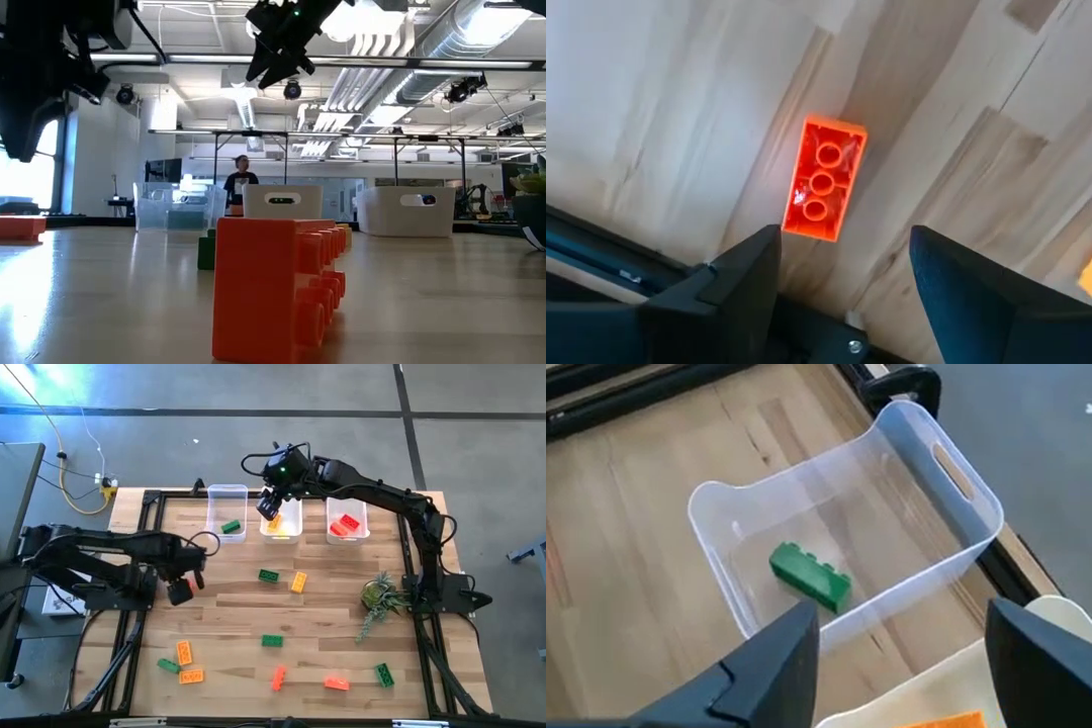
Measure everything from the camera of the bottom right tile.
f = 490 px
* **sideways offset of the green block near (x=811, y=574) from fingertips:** left by 1.9 inches
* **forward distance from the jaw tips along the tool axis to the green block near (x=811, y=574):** 9.3 inches
